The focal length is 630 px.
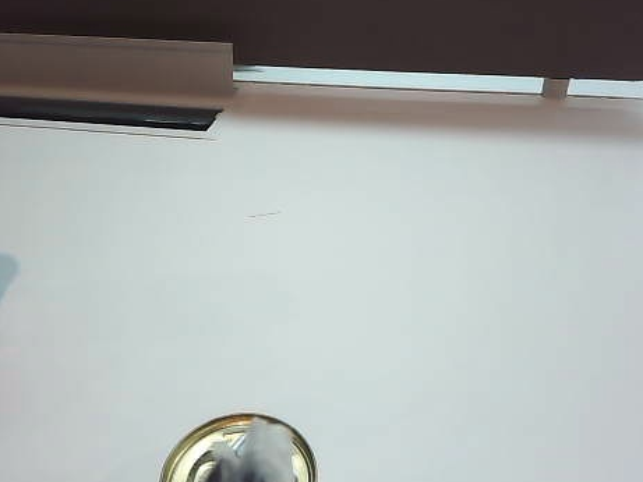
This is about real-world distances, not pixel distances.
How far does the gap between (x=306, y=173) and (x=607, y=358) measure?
0.258 metres

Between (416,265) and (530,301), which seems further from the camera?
(416,265)

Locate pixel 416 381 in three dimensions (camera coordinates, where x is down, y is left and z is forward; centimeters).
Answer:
(6.8, -4.6, 31.2)

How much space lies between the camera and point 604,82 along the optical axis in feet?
2.118

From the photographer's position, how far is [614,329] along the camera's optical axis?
346 mm

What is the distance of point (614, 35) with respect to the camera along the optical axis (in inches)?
23.28

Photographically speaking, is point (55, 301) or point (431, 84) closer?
point (55, 301)

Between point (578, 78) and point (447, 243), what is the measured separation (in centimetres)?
30.8

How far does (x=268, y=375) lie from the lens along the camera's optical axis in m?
0.314

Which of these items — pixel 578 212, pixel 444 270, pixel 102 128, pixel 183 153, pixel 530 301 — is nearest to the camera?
pixel 530 301

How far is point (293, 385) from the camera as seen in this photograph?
1.013 feet

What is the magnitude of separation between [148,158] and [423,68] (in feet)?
0.953

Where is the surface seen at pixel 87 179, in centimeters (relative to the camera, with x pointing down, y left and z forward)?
(-4.9, 18.3, 49.0)

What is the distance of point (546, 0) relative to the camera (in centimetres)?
58.3

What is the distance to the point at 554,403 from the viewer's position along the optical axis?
0.990 ft

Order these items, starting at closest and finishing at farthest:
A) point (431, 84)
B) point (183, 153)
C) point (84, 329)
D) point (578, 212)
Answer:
1. point (84, 329)
2. point (578, 212)
3. point (183, 153)
4. point (431, 84)

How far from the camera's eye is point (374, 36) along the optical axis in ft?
2.050

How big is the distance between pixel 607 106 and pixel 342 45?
263mm

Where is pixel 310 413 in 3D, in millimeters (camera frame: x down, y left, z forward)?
(79, 5, 294)

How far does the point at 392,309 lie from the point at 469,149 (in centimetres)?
23.0

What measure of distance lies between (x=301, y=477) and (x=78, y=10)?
1.938 ft

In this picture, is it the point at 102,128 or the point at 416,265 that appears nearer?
the point at 416,265

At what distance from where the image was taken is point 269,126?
58.1 centimetres
